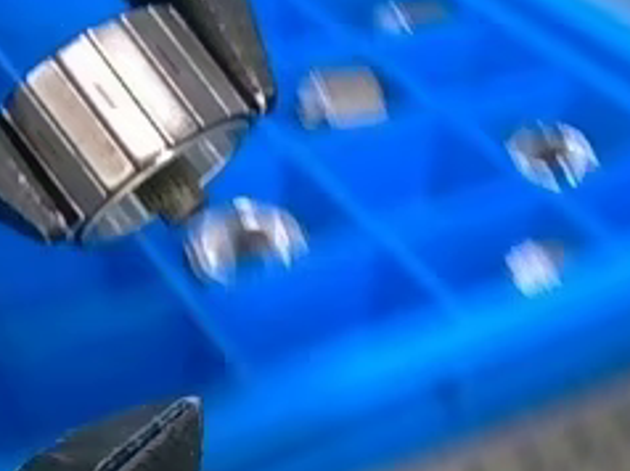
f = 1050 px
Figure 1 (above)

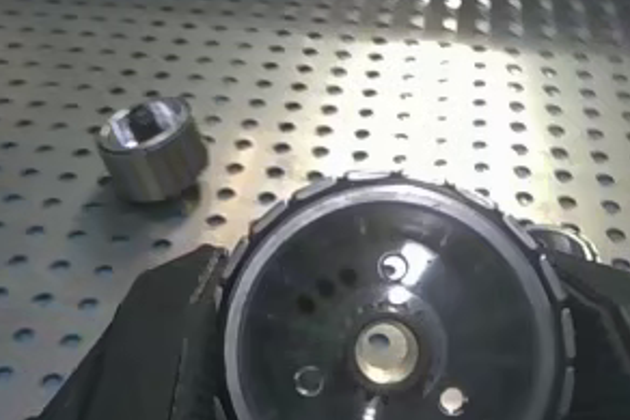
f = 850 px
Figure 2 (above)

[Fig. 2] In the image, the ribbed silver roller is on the left.
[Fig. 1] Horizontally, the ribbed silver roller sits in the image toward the left.
